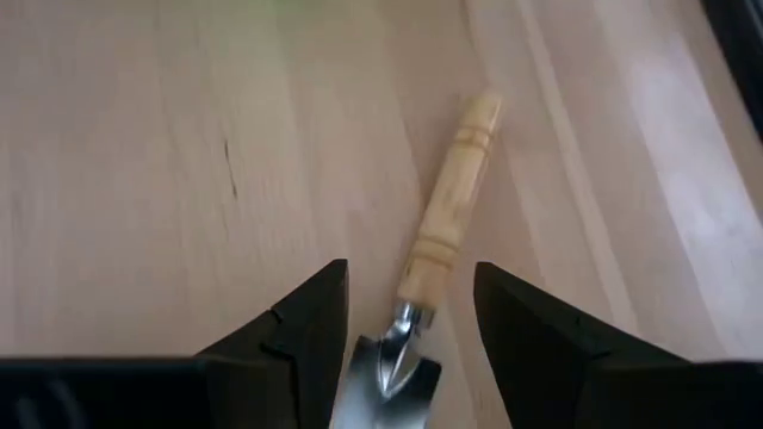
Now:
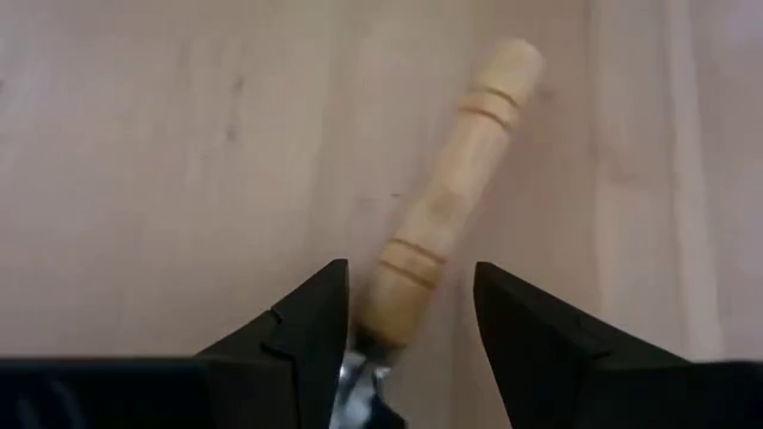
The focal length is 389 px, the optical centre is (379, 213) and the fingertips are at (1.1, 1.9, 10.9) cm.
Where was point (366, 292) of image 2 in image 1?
[402, 274]
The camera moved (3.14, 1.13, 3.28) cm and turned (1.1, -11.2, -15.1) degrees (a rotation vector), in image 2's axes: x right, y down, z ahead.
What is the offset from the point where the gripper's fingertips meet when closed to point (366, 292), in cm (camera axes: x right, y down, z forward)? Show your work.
Match in image 1: (402, 274)
Lens distortion: small
Corrected for the turn = (402, 274) rotated by (-1.1, 11.2, 15.1) degrees = (461, 298)
Parallax in x = 461 - 366 = 95 px
Pixels from centre = 461 - 379 = 82 px
Depth = (focal length * move right - pixels from centre * move ahead) / parallax = (389 * 3.14 - 82 * 3.28) / 95 = (1221.46 - 268.96) / 95 = 952.5 / 95 = 10.0 cm
Right of the camera = (x - centre x) * depth / focal length = (366 - 379) * 10.0 / 389 = -0.3 cm
Down from the camera = (y - centre y) * depth / focal length = (292 - 213) * 10.0 / 389 = 2.0 cm
From the fingertips = (right, down, depth) - fingertips = (-0.3, 2.0, 10.0) - (1.1, 1.9, 10.9) = (-1.4, 0.1, -0.9) cm
Between the fingers? yes
